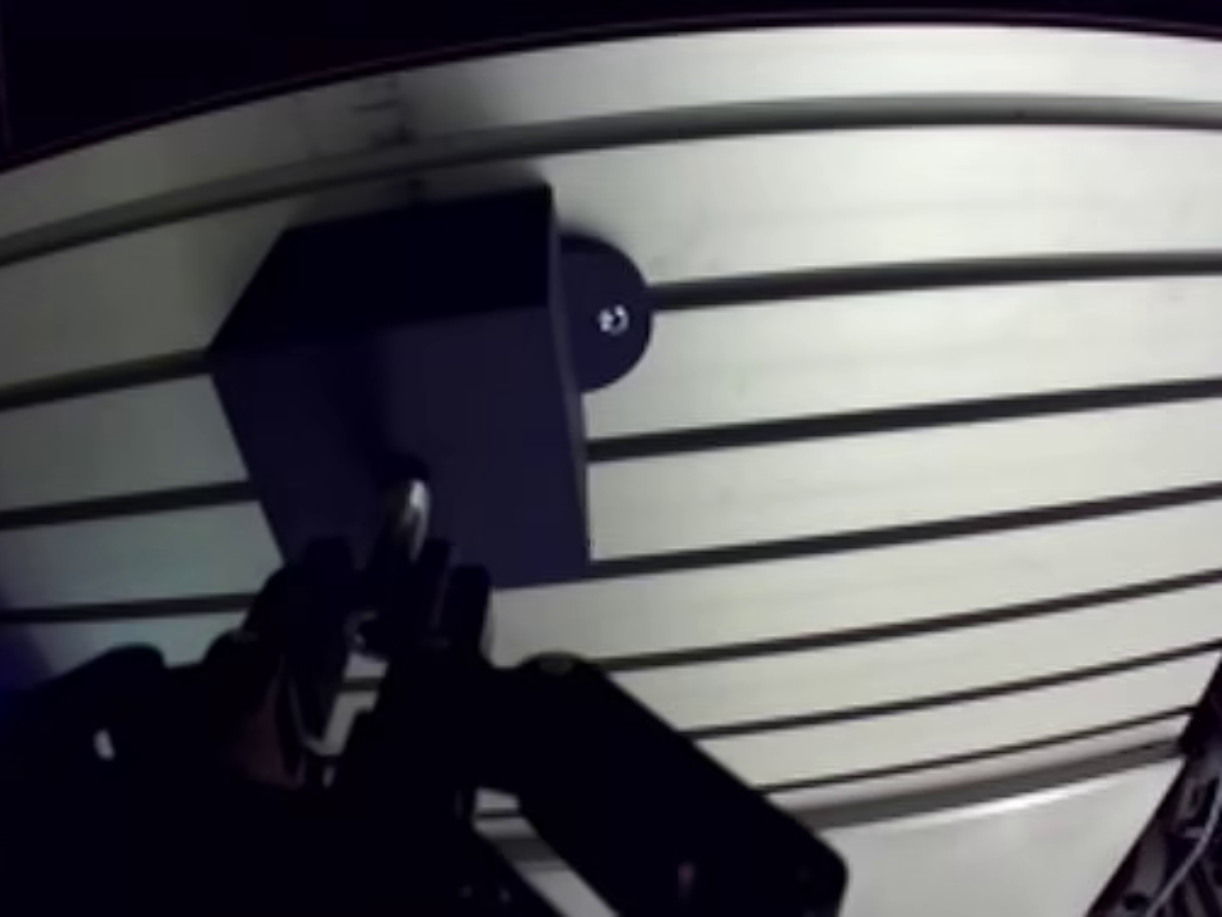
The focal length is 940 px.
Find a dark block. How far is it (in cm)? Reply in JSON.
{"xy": [386, 354], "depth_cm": 18.8}
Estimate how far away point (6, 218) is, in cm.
23.4
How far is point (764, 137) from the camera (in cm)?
22.6
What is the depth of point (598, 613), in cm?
33.2
